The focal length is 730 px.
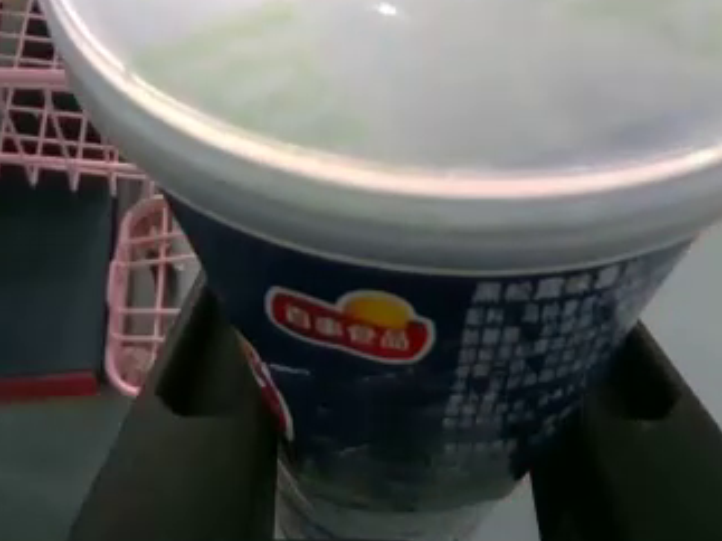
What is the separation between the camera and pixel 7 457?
3.245 ft

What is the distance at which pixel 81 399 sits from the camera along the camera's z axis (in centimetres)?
102.4

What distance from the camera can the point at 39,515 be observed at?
96.6 cm

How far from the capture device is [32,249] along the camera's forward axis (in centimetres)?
96.6

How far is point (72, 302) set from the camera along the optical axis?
940 mm

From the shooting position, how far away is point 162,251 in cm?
101.9

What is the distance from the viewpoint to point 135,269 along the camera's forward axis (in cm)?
98.9
